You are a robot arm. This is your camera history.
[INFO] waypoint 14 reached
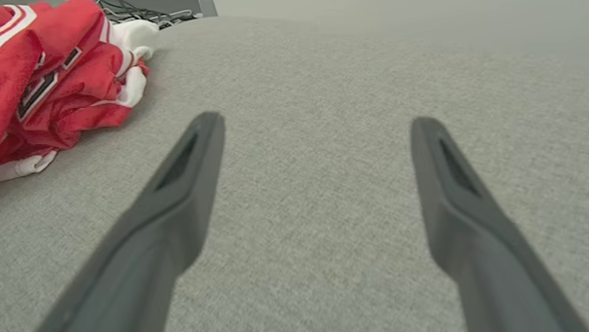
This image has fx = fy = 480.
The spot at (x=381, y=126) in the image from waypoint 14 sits 29.5 cm from the camera.
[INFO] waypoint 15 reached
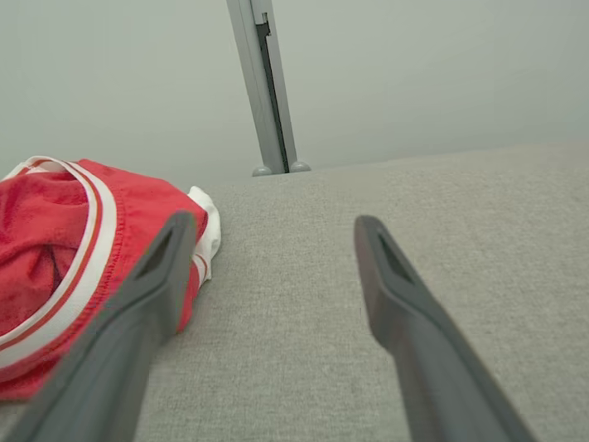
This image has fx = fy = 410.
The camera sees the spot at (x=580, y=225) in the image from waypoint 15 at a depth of 28.6 cm.
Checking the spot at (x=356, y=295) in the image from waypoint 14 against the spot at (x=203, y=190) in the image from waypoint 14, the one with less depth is the spot at (x=203, y=190) in the image from waypoint 14.
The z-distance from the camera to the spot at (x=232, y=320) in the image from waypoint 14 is 21.3 cm.
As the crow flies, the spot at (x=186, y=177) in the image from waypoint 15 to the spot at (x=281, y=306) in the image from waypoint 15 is 55.8 cm.
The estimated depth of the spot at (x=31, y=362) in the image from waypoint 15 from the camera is 21.2 cm.
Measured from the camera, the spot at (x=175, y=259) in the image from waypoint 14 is 8.4 cm away.
